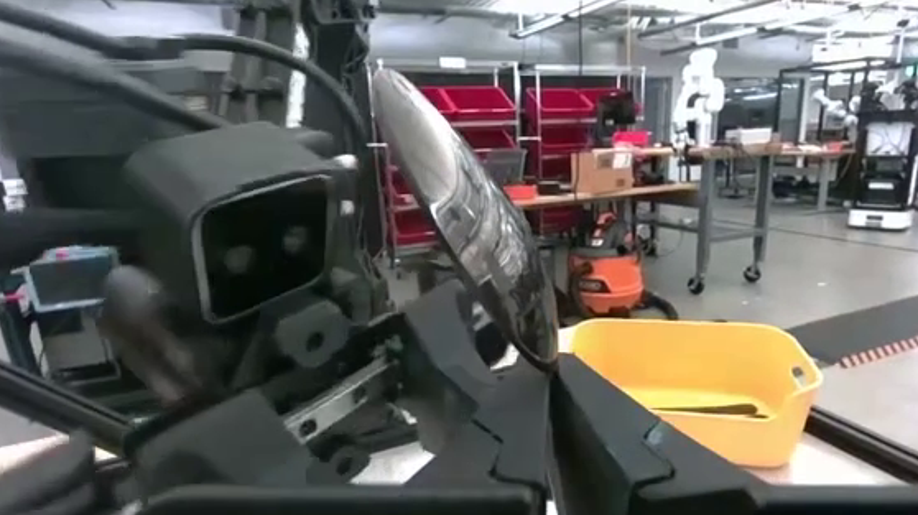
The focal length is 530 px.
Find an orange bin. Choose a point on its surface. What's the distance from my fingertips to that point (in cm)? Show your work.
Where the fingertips would meet: pixel (545, 372), depth ~ 10.9 cm
Orange bin: pixel (726, 377), depth ~ 53.9 cm
Forward = object depth - fingertip depth = 53.9 - 10.9 = 43.0 cm
Right of the fingertips ~ 22.6 cm
Down from the fingertips ~ 7.9 cm
Distance = sqrt(forward**2 + right**2 + down**2) = sqrt(43.0**2 + 22.6**2 + 7.9**2) = 49.2 cm
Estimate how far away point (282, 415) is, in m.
0.162
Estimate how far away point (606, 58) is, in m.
5.185
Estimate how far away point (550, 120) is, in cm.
454.0
